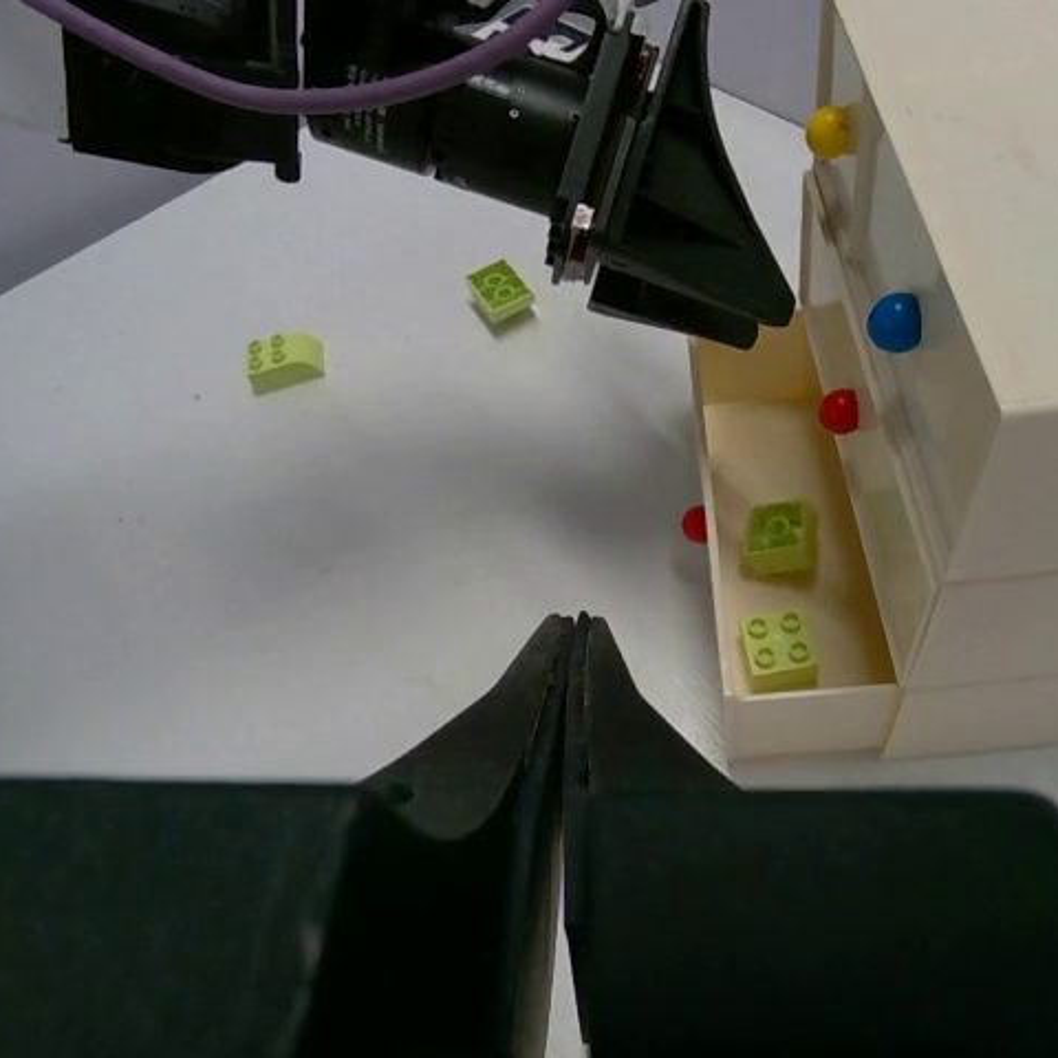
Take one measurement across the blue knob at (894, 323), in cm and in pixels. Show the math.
True size: about 1.8 cm
Edge pixels: (894, 294), (894, 351)
Apparent size = 351 - 294 = 57 px
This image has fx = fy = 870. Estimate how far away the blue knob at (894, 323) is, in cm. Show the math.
Depth = focal length * true size / apparent size = 870 * 1.8 / 57 = 27.5 cm
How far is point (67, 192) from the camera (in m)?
0.73
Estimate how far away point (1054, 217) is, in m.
0.24
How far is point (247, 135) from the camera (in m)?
0.31
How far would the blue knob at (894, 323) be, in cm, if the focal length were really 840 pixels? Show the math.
Depth = focal length * true size / apparent size = 840 * 1.8 / 57 = 26.5 cm
